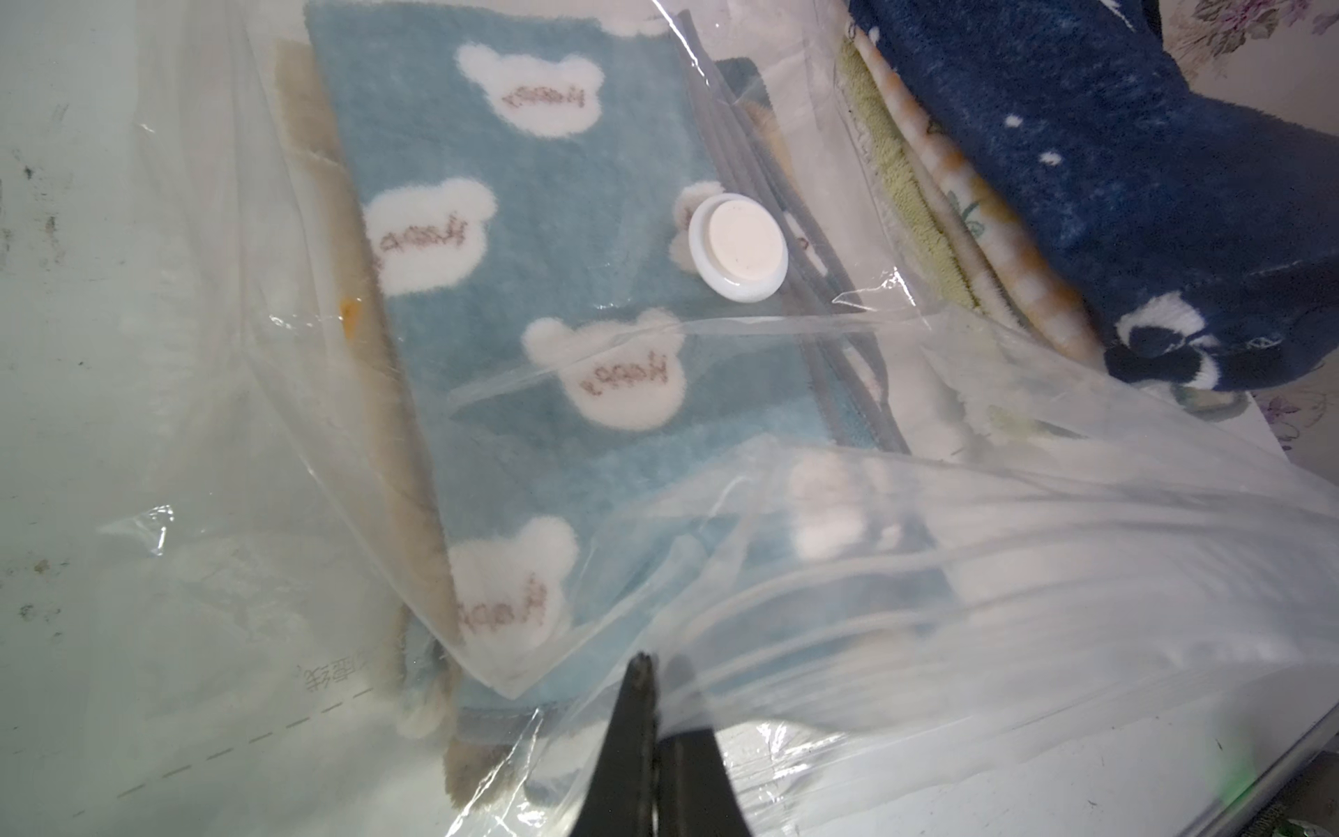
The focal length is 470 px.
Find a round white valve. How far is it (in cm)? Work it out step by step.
Location: (736, 242)
Edges: (721, 194), (754, 301)
Apparent size = √((754 - 721)² + (301 - 194)²) = 112 px
Actual size ≈ 4.5 cm
Depth = focal length · actual size / apparent size = 470 · 4.5 / 112 = 18.9 cm
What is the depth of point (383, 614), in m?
0.198
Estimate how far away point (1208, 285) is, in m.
0.244
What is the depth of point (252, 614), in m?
0.187
